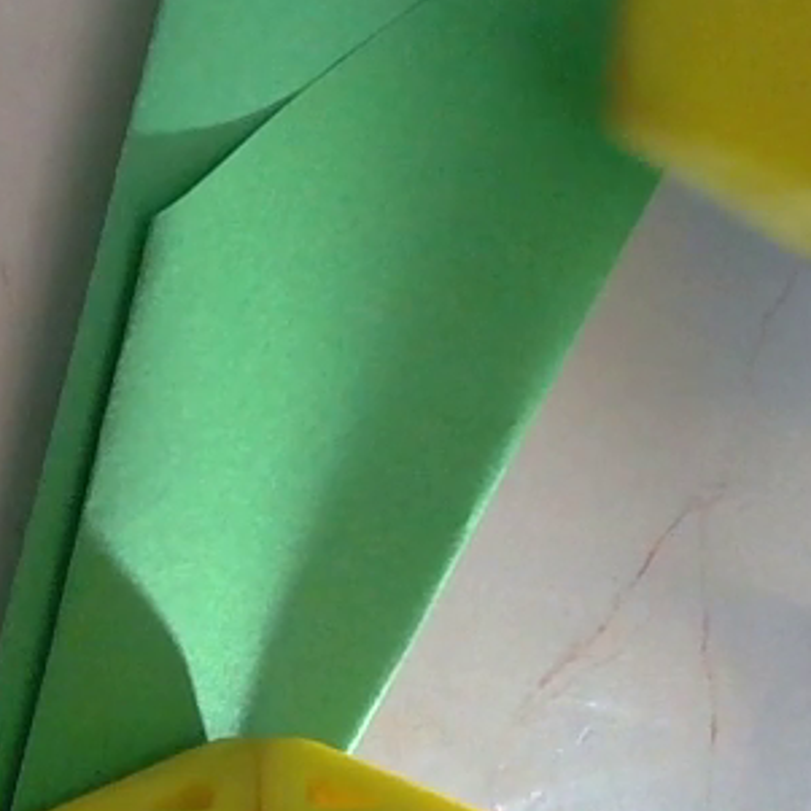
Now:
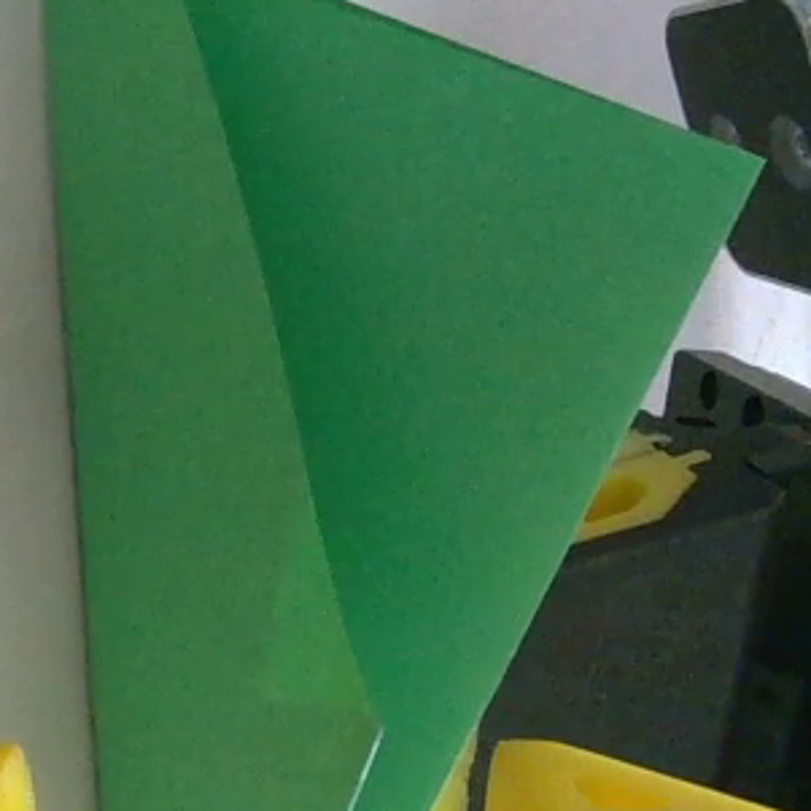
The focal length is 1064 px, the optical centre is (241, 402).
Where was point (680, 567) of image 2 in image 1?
out of view
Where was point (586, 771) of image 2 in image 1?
on the gripper
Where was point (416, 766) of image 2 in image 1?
moved
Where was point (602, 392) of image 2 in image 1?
moved
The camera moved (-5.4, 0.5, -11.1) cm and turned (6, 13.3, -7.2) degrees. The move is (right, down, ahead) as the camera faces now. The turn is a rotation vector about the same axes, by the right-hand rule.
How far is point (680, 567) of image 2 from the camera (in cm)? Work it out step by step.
Match in image 1: out of view, so can't triangulate
Depth by eye ≈ 12.5 cm
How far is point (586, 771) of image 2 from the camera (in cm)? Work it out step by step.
Match in image 1: it moves with the camera, so can't triangulate
Depth by eye ≈ 8.2 cm
